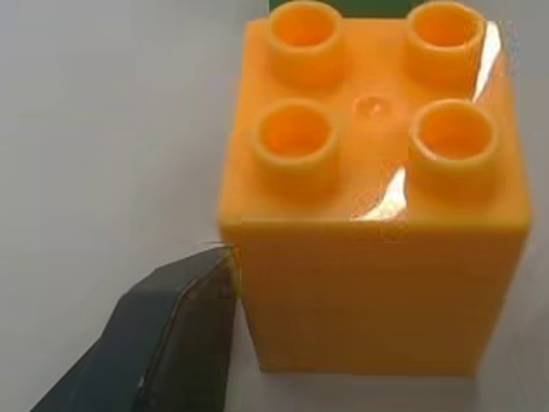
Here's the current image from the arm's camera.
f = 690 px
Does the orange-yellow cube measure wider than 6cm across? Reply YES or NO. NO
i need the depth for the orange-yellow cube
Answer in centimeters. around 7.3cm
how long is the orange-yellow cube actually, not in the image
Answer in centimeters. around 4.8cm
